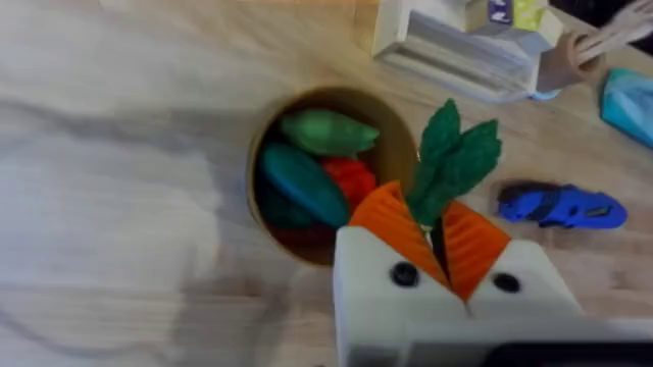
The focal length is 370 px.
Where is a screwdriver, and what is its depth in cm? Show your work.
Position in the image: (561, 207)
Edges: (561, 226), (564, 184)
Size in pixels = √((564 - 561)² + (226 - 184)²) = 42 px
Real size ≈ 5.3 cm
Distance = focal length × real size / size in pixels = 370 × 5.3 / 42 = 46.7 cm
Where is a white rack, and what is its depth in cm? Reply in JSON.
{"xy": [464, 46], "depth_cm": 38.6}
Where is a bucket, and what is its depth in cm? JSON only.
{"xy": [267, 204], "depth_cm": 27.9}
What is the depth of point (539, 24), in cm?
37.1
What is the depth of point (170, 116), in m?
0.316
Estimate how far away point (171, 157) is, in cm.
31.6
